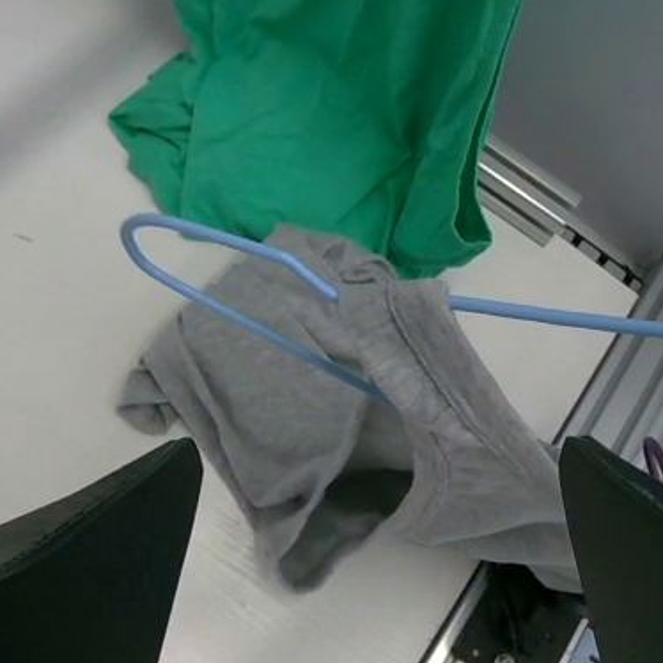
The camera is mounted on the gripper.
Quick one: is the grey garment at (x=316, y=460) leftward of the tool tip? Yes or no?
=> Yes
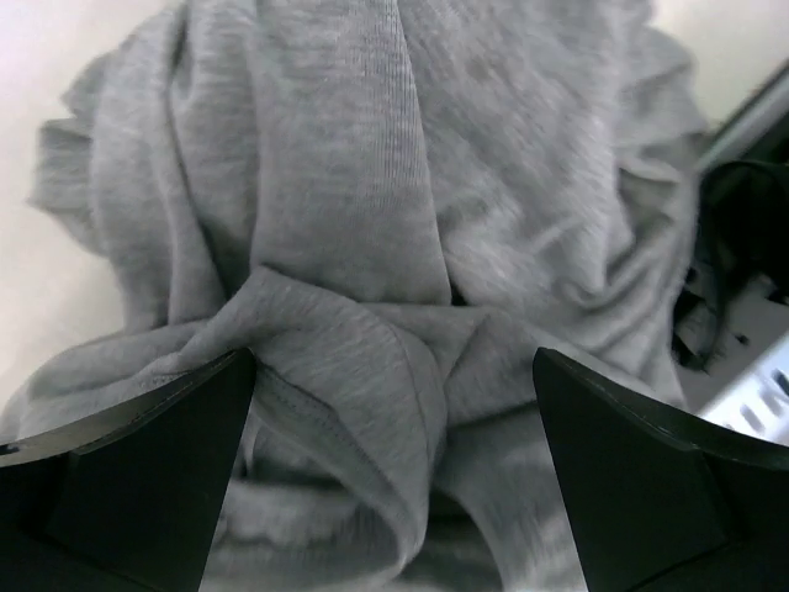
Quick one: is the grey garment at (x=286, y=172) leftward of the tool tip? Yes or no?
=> Yes
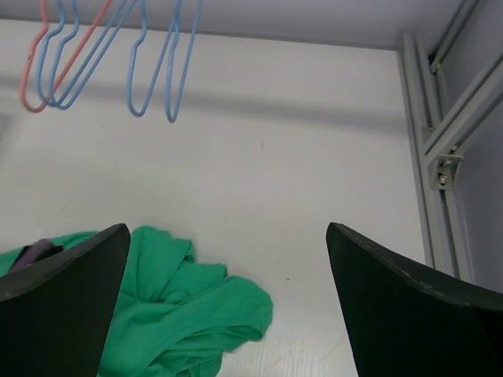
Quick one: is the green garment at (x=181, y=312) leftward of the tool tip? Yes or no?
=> Yes
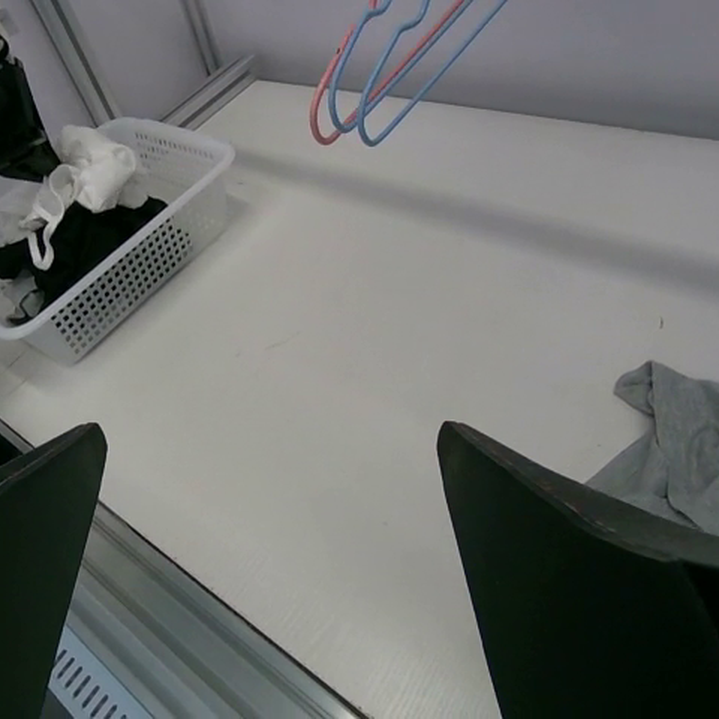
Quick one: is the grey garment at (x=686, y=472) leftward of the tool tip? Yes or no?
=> No
